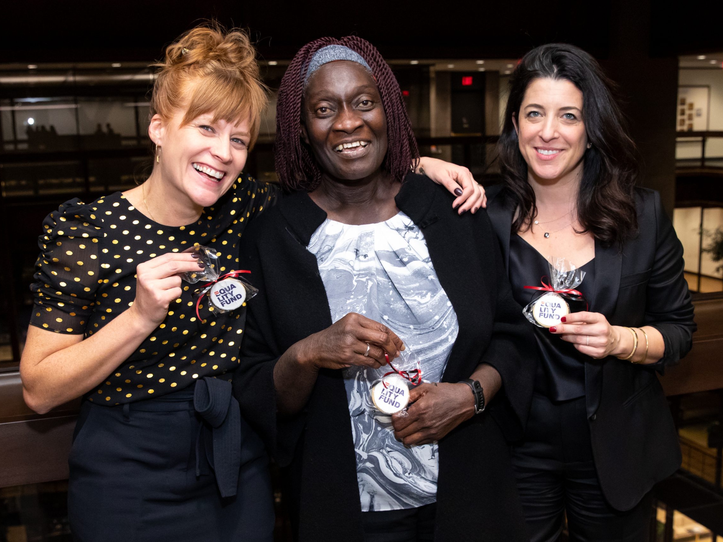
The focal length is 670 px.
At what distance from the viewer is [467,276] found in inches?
74.8

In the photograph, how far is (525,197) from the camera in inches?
87.2

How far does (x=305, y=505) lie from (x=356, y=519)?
6.0 inches

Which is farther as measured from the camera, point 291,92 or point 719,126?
point 719,126

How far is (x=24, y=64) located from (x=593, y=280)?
5.75 m

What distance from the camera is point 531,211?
2209mm

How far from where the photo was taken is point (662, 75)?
23.2 ft

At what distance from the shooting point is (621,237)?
2083 mm

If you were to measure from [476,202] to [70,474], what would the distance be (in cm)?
139

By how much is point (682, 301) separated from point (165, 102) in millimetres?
1690

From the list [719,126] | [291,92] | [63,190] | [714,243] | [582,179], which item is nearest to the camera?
[291,92]

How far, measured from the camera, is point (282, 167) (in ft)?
6.53

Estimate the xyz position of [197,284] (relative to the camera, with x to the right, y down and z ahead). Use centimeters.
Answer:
(-45, 4, 181)

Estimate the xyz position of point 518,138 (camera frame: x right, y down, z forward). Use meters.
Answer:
(0.53, -0.44, 2.25)

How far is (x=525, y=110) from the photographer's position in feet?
7.01

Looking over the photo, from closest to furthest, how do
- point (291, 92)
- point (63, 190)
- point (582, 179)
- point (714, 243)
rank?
1. point (291, 92)
2. point (582, 179)
3. point (63, 190)
4. point (714, 243)

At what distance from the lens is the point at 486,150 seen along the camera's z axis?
7.72 metres

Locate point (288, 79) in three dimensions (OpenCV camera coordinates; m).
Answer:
(-0.21, -0.54, 1.88)

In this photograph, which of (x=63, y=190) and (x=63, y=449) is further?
(x=63, y=190)

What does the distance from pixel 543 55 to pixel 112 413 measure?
1.67 metres

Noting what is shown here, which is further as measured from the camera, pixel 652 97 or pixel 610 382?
pixel 652 97

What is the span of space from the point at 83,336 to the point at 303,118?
2.79 feet

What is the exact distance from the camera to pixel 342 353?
163 centimetres
